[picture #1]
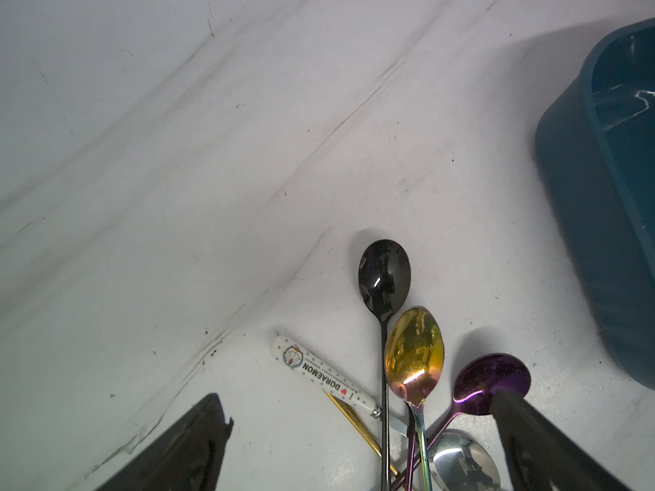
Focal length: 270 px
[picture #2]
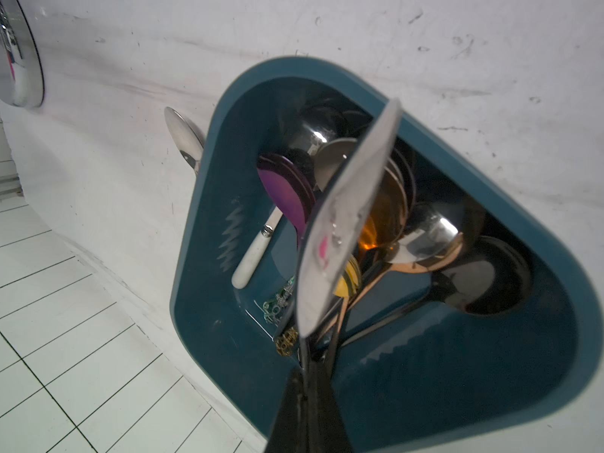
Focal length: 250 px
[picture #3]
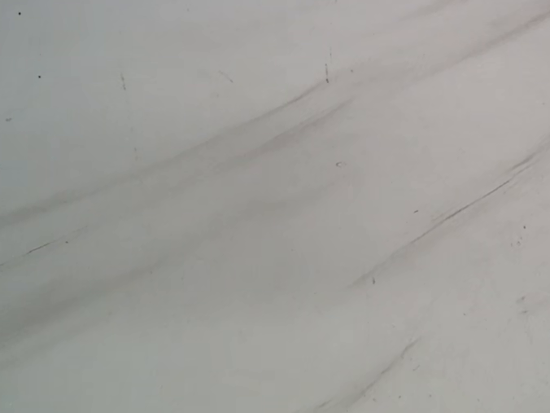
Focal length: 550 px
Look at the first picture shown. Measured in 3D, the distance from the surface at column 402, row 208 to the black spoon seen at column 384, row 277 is 60 millimetres.
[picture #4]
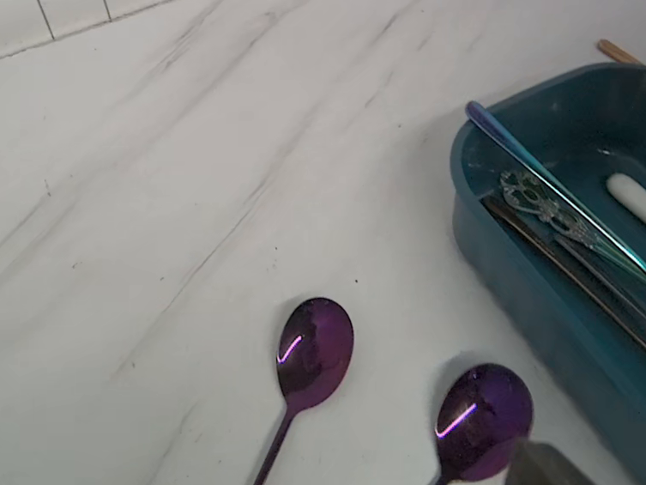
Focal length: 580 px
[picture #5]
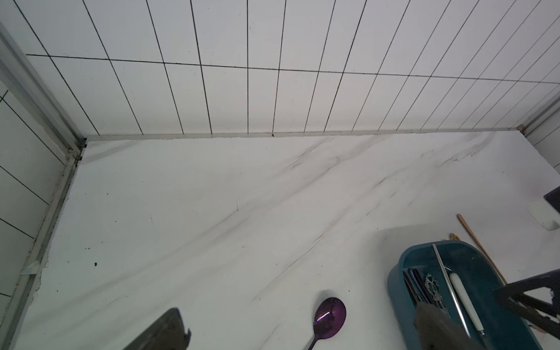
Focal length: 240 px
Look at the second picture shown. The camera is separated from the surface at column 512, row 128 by 106 millimetres.
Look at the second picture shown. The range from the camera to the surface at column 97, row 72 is 231 millimetres.
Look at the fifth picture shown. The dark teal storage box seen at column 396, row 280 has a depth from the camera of 323 millimetres.
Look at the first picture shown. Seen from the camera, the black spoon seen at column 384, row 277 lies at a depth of 182 millimetres.
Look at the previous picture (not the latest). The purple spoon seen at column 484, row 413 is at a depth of 301 millimetres.
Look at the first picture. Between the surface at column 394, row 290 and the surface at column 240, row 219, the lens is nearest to the surface at column 394, row 290.
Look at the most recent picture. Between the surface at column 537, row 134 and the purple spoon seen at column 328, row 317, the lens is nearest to the purple spoon seen at column 328, row 317.
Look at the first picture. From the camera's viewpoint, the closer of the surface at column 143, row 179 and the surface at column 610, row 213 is the surface at column 610, row 213.
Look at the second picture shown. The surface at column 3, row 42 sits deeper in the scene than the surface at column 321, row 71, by 168 millimetres.
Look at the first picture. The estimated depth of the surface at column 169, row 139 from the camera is 225 millimetres.
